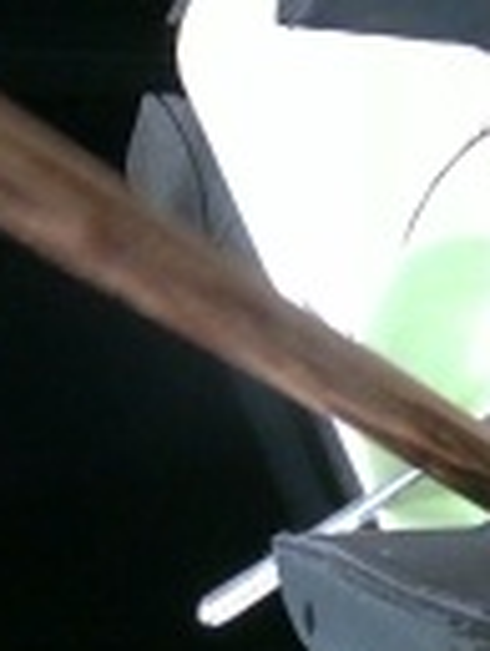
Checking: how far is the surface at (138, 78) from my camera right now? 170.0 cm
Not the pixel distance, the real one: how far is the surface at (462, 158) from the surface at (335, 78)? 13.1 cm
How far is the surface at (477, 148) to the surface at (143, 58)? 135.5 cm
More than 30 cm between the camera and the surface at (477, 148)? Yes
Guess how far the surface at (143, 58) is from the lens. 167.2 cm
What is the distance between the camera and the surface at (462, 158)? 38.8 cm
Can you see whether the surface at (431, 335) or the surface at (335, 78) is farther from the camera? The surface at (335, 78)
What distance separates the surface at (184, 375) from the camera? 164.3 cm
